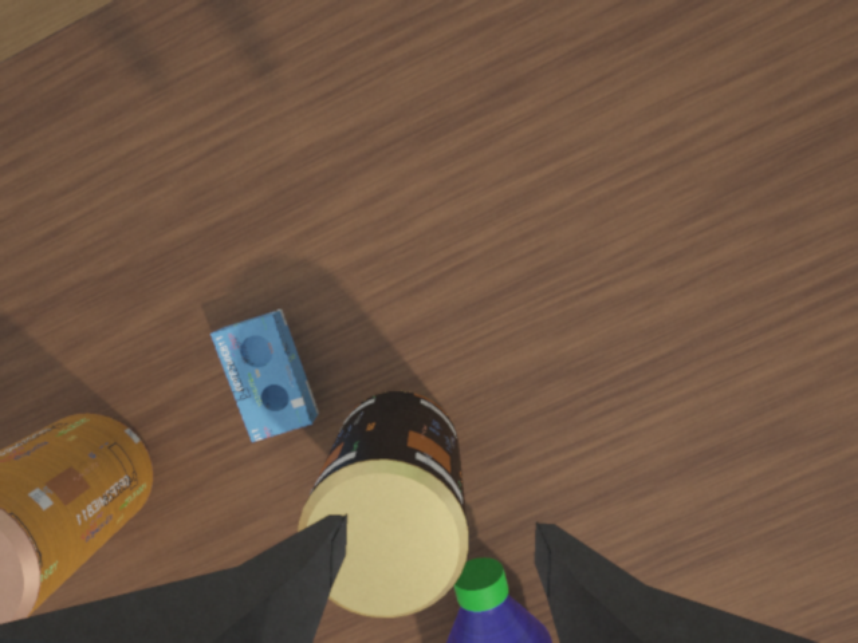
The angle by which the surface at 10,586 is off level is 0°.
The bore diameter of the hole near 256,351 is 2 cm.
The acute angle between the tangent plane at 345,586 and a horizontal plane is 0°.
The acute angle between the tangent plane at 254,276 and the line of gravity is 90°.
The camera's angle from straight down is 10°.
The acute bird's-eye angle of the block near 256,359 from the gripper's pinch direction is 71°.
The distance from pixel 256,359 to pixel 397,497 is 13 cm.
